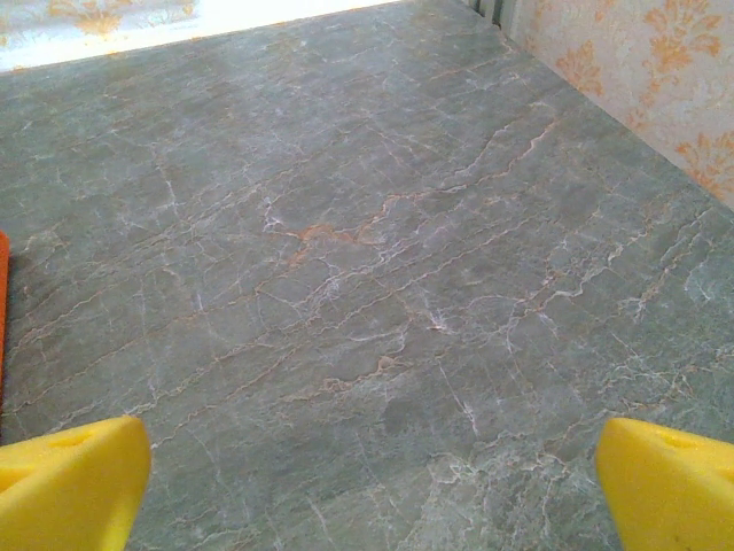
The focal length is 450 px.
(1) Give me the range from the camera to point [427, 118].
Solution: 29.0 centimetres
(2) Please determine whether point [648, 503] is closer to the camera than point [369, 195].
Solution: yes
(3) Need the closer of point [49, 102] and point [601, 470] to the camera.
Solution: point [601, 470]
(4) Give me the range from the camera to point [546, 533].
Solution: 13.9 centimetres
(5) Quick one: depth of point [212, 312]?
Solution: 19.8 centimetres
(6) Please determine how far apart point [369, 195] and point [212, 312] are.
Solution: 10.2 centimetres
